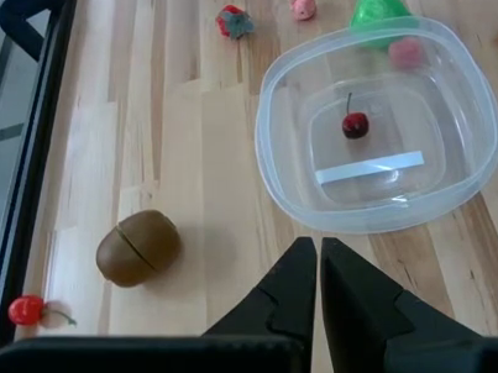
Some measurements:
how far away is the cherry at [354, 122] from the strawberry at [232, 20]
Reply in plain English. About 7.4 inches apart.
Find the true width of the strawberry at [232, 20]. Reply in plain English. My estimate is 1.3 inches.
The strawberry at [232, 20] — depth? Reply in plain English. That's 16.6 inches.
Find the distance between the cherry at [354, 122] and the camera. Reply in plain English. Its depth is about 13.3 inches.
